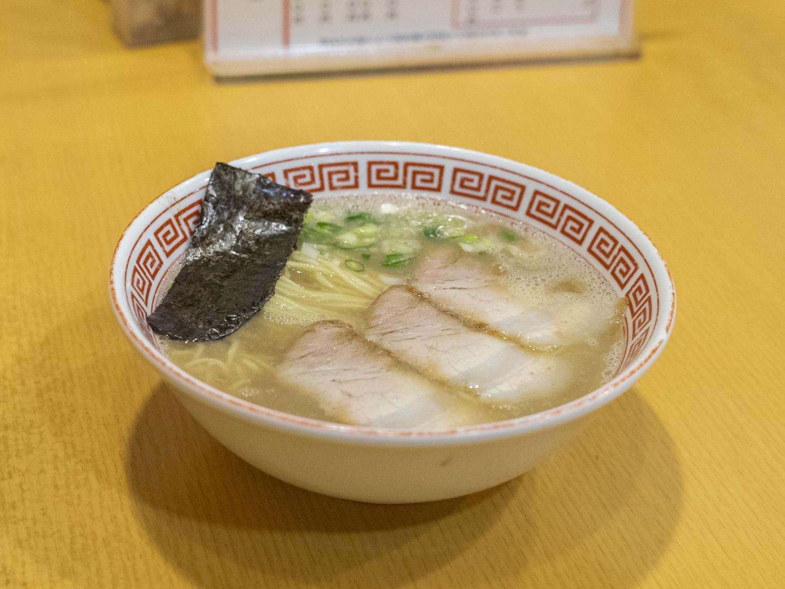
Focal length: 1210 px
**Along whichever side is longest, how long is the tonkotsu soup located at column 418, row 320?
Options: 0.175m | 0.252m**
0.175m

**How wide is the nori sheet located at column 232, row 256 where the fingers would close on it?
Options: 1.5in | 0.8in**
1.5in

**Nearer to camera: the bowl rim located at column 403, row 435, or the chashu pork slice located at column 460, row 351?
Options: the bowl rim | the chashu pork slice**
the bowl rim

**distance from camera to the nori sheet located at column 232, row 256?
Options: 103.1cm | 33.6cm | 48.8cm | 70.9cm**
48.8cm

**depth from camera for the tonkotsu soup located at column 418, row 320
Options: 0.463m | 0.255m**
0.463m

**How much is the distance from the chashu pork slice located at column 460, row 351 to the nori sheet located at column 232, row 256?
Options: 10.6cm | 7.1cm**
10.6cm

